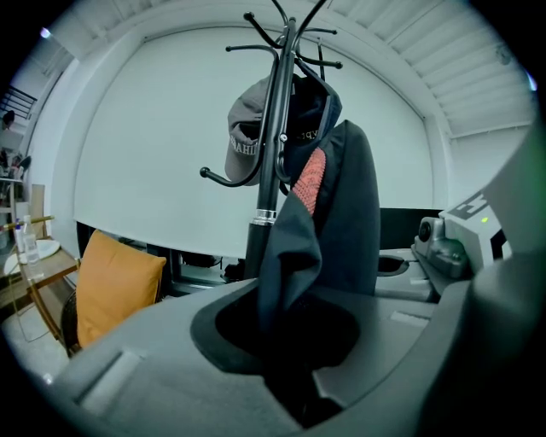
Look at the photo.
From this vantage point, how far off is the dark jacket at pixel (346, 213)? About 0.096 meters
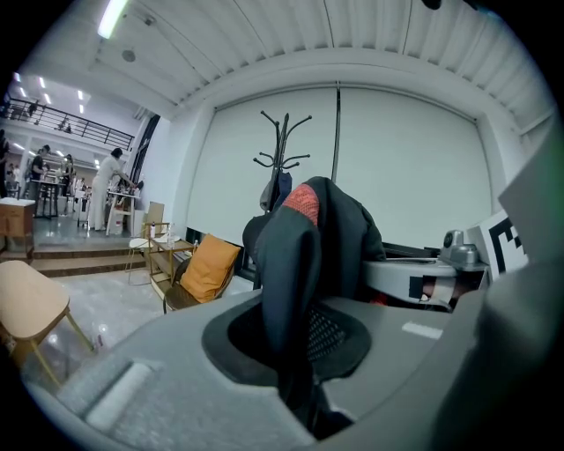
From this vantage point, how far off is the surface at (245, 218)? About 1.256 meters
